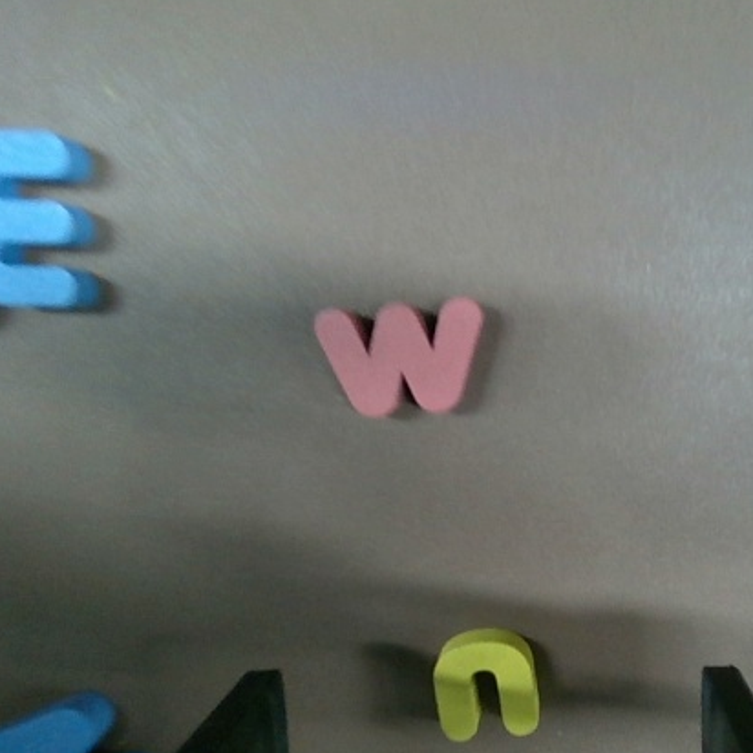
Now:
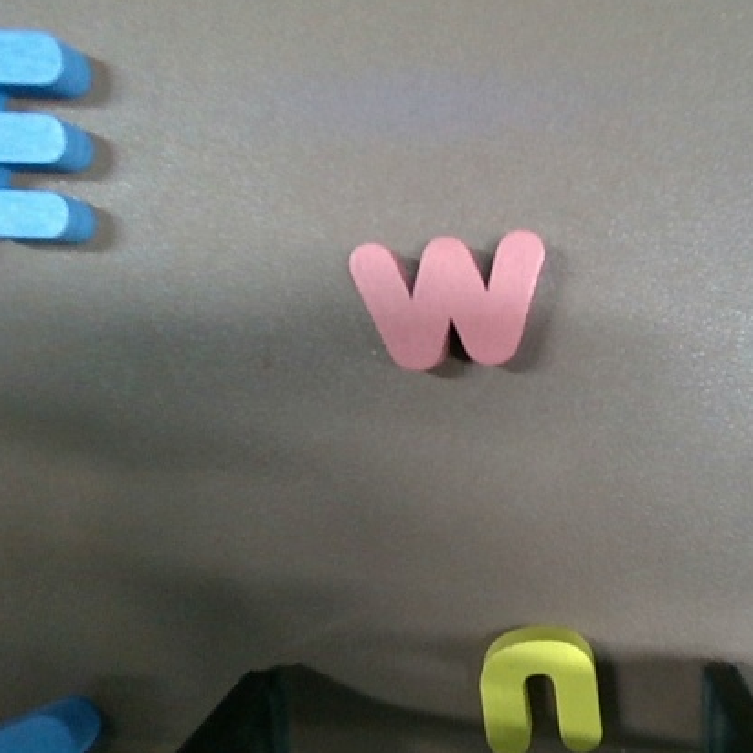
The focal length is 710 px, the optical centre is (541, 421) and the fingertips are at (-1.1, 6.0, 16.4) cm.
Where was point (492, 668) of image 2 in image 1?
[443, 665]
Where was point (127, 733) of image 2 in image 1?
[138, 721]
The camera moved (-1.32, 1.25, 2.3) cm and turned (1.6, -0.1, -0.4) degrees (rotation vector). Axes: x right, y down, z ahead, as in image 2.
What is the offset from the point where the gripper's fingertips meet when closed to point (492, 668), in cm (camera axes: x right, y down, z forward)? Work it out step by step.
Same point in image 1: (443, 665)
Lens distortion: small
Without the rotation = (443, 665) rotated by (-1.6, 0.1, 0.4) degrees = (441, 687)
Parallax in x = 441 - 492 = -51 px
Pixels from centre = 441 - 541 = -100 px
Depth = (focal length * move right - pixels from centre * move ahead) / parallax = (710 * (-1.32) - (-100) * 2.3) / (-51) = (-937.2 - (-230)) / (-51) = -707.2 / (-51) = 13.9 cm
Right of the camera = (x - centre x) * depth / focal length = (492 - 541) * 13.9 / 710 = -1.0 cm
Down from the camera = (y - centre y) * depth / focal length = (668 - 421) * 13.9 / 710 = 4.8 cm
Offset = (right, down, depth) - fingertips = (-1.0, 4.8, 13.9) - (-1.1, 6.0, 16.4) = (0.1, -1.2, -2.5) cm
Is that point where the fingertips would close? maybe
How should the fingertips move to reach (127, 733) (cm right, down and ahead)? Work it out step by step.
Same point in image 1: (138, 721)
Lens distortion: small
Without the rotation = (138, 721) rotated by (-1.6, 0.1, 0.4) degrees = (133, 741)
Parallax in y = 741 - 733 = 8 px, too small to triangulate
Estimated depth ≈ 14.9 cm
Right of the camera ≈ -8.8 cm
Down from the camera ≈ 6.7 cm
Offset = (right, down, depth) - fingertips = (-8.8, 6.7, 14.9) - (-1.1, 6.0, 16.4) = (-7.7, 0.7, -1.5) cm
Is that point where the fingertips would close? no
